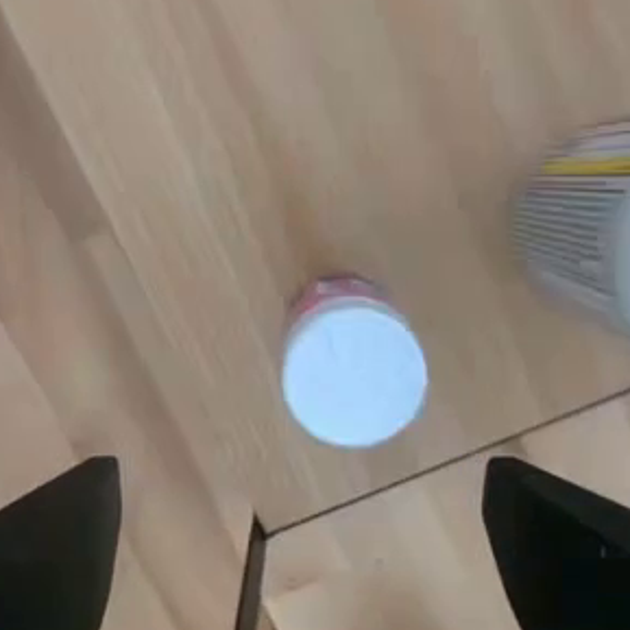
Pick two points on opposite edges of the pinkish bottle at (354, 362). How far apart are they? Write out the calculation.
True span ≈ 3.8 cm
Endpoints: (282, 362), (426, 362)
Span in the image = 426 - 282 = 144 px
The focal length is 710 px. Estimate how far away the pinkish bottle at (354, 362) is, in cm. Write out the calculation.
Depth = focal length × true span / span in the image = 710 × 3.8 / 144 = 18.7 cm
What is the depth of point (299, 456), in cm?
27.7
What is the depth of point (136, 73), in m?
0.246
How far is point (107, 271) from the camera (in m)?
0.310
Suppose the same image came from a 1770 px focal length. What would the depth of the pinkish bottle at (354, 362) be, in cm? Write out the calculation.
Depth = focal length × true span / span in the image = 1770 × 3.8 / 144 = 46.7 cm
